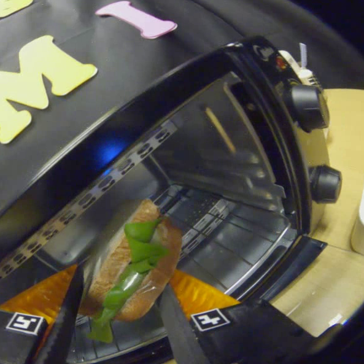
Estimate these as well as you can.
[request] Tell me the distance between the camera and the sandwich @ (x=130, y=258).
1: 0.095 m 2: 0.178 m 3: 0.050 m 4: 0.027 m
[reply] 1
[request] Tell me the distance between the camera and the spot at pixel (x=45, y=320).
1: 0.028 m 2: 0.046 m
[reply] 2
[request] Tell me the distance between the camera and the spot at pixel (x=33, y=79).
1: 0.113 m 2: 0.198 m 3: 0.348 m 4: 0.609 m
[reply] 3
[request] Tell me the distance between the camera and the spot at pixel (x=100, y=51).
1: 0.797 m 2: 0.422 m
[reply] 2
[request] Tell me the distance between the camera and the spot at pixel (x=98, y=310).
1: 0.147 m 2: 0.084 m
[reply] 2
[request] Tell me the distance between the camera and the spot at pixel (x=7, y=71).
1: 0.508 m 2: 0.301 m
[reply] 2
